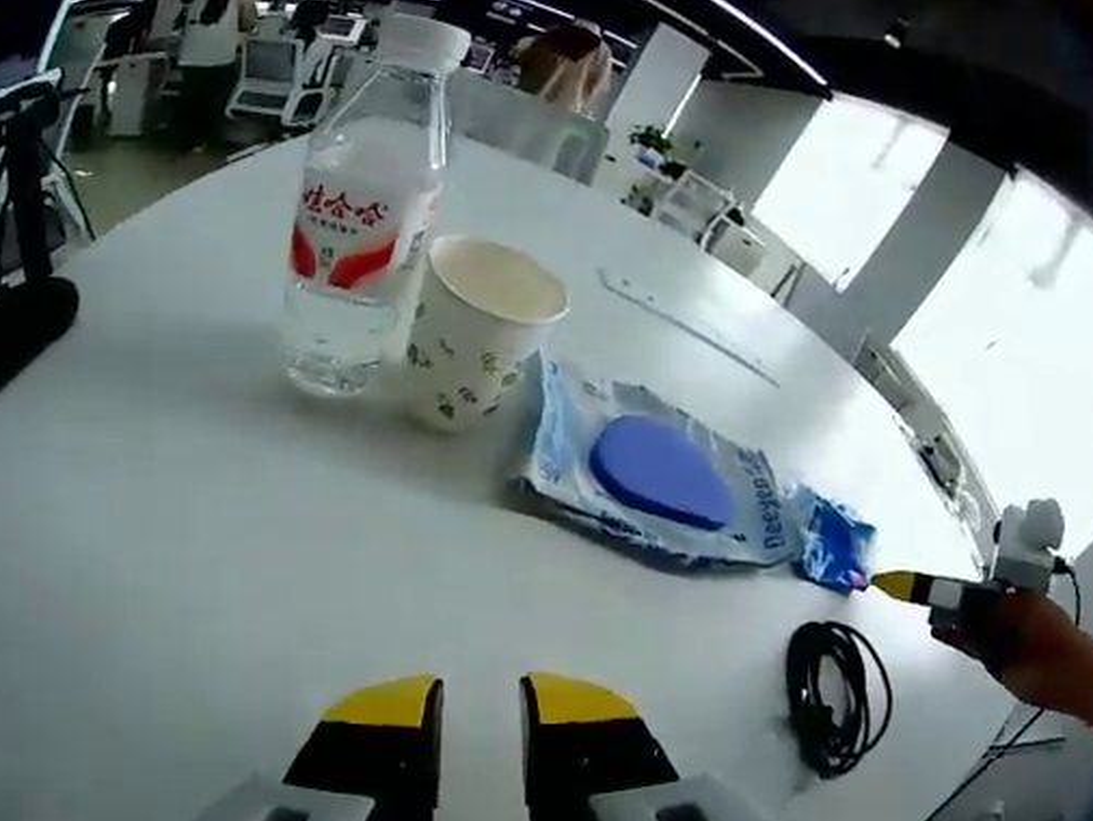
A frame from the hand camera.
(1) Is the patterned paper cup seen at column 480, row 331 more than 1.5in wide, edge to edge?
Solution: Yes.
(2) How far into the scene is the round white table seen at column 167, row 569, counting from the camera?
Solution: 5.3in.
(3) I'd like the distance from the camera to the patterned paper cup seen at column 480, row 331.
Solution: 6.7in.
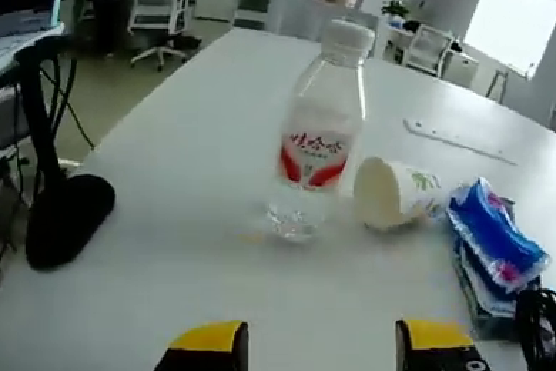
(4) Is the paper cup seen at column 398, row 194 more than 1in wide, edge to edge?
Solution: Yes.
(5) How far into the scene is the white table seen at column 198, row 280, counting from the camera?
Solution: 7.8in.
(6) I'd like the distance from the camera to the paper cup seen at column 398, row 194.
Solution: 10.1in.
